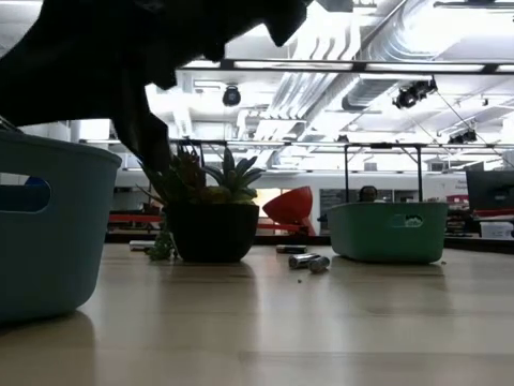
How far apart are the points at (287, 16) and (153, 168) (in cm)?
14.4
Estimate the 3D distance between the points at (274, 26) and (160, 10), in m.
0.114
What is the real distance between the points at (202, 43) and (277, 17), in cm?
7.5
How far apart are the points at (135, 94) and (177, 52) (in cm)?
4.5
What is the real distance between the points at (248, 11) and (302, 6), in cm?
4.2
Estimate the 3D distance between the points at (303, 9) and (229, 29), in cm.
5.7
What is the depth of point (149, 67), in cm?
22.0
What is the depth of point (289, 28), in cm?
25.2
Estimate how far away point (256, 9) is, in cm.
22.8
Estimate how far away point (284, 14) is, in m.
0.249
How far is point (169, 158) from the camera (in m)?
0.257
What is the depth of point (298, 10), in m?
0.238
